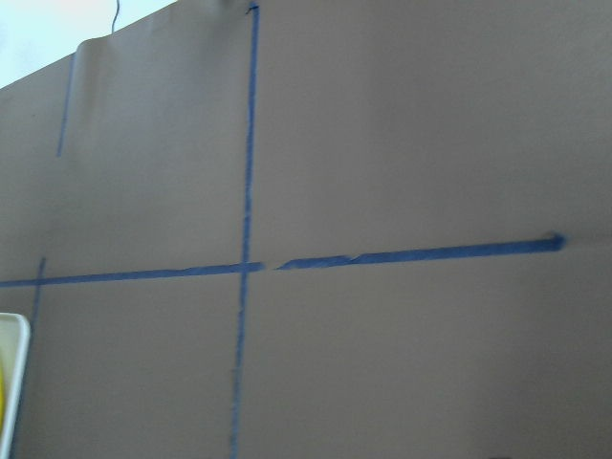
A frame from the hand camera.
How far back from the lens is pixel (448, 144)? About 40.2 centimeters
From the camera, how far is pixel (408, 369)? About 37.9 centimeters
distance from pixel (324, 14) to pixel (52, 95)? About 54.5 centimeters
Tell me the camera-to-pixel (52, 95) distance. About 78.0 centimeters
